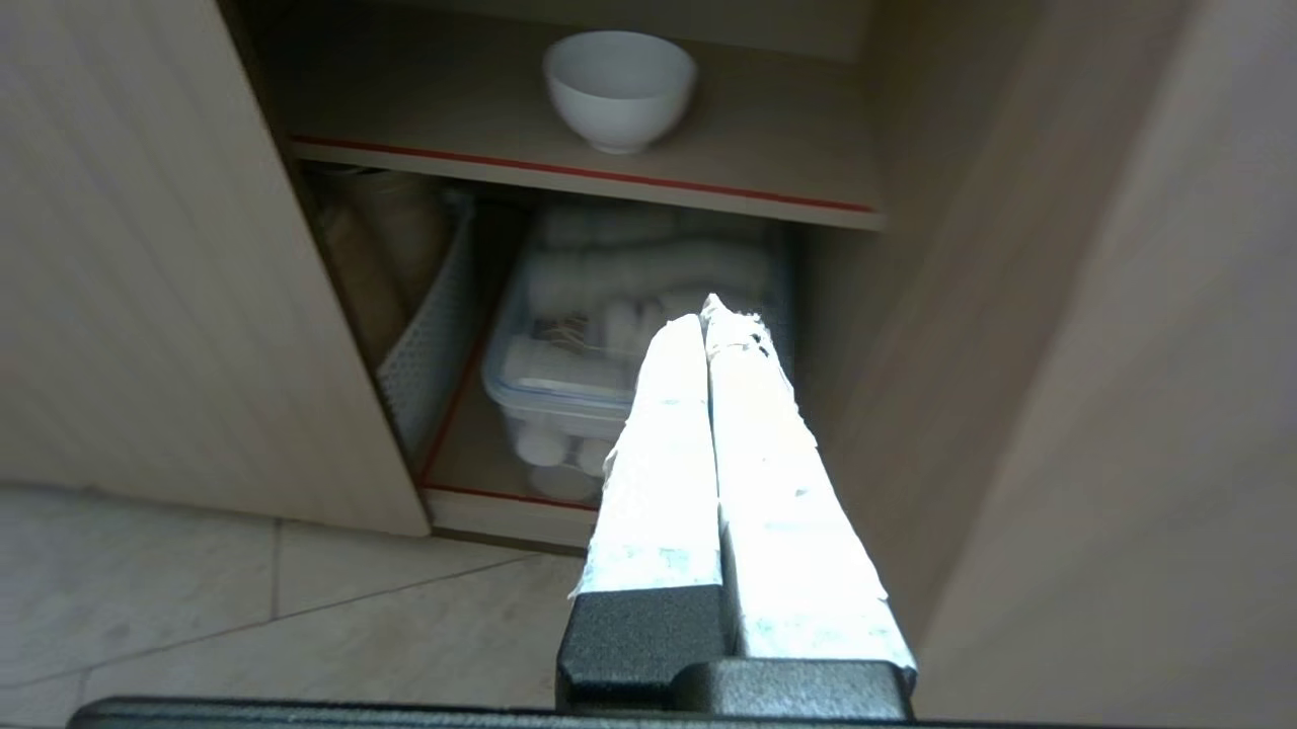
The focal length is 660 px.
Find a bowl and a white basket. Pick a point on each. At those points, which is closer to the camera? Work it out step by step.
Bowl: at (619, 74), depth ≈ 55.5 cm
White basket: at (421, 371), depth ≈ 75.2 cm
Comparison: 55.5 < 75.2
Closer: bowl
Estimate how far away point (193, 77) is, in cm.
33.8
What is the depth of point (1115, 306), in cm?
24.4
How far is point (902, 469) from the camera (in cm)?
42.2
